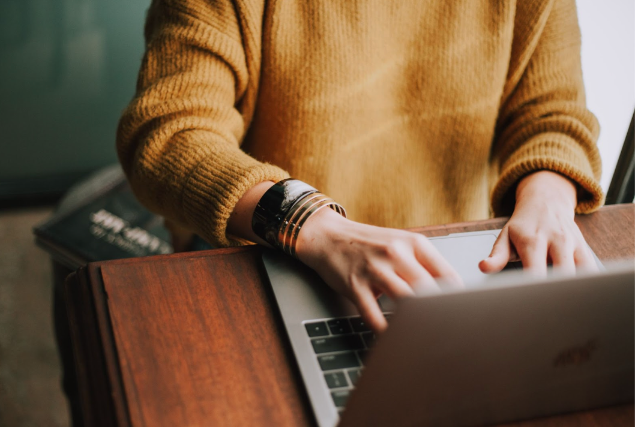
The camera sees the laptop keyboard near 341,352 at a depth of 24.2 inches.
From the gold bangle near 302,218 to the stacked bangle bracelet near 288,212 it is 0.5 inches.
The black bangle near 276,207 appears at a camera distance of 28.0 inches.
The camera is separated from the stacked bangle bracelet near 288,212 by 27.8 inches.
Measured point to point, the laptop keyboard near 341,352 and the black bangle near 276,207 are 6.4 inches apart.
